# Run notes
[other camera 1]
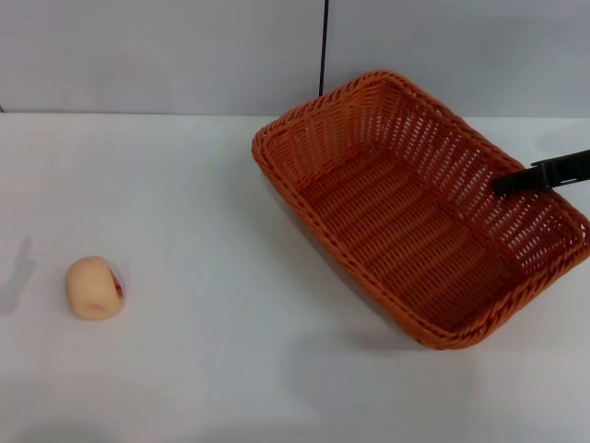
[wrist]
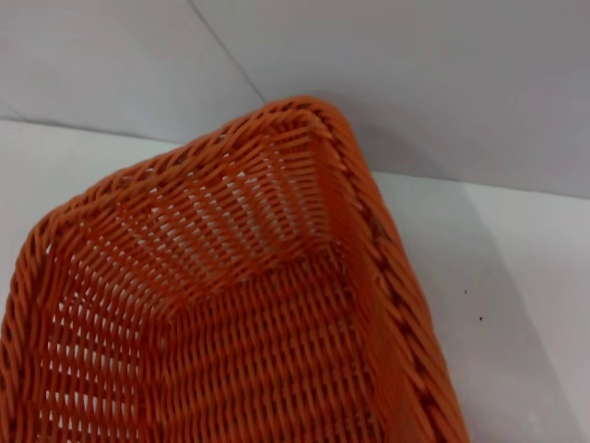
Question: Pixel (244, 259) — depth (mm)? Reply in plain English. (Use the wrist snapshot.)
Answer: It's roughly 375 mm from the lens.

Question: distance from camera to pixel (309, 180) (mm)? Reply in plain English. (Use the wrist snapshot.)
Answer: 333 mm, roughly.

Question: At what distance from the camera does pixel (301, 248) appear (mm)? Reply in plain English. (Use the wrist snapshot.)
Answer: It's 368 mm away.

